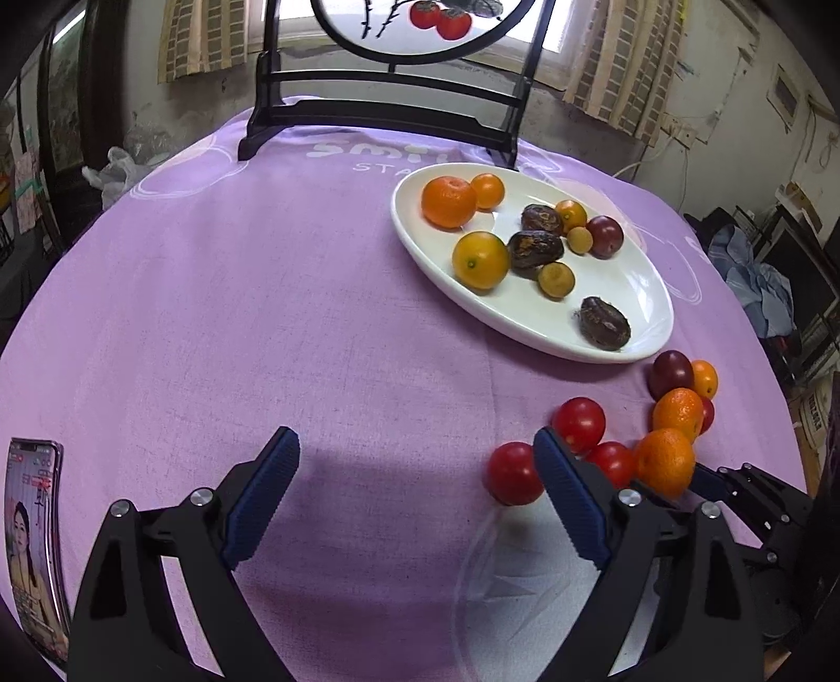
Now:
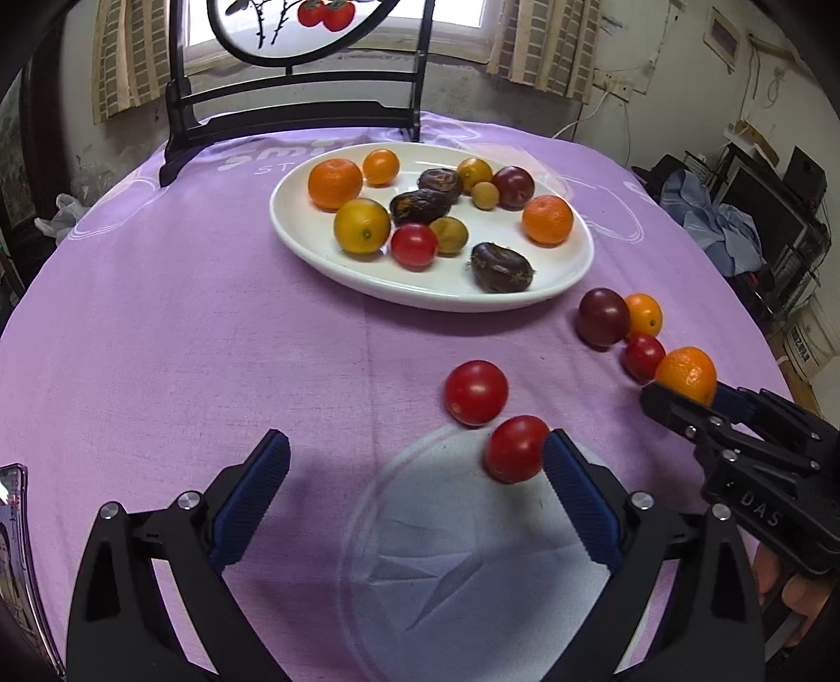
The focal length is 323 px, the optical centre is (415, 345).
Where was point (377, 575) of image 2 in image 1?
[490, 593]
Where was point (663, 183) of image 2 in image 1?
[712, 236]
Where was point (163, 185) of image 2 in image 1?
[241, 159]
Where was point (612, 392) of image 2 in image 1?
hidden
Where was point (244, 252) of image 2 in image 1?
[353, 255]
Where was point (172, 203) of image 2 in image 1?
[259, 182]
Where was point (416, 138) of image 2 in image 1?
[511, 164]
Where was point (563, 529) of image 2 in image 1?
hidden
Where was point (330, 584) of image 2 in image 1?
[447, 603]
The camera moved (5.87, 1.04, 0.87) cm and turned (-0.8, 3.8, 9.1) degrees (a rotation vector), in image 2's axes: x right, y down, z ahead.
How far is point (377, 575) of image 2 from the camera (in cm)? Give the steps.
In image 1: (490, 593)
Lens distortion: too large to triangulate
Depth by eye: about 10.6 cm
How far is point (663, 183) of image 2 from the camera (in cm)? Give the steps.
In image 1: (712, 236)
Lens distortion: too large to triangulate
Depth by eye: about 76.4 cm
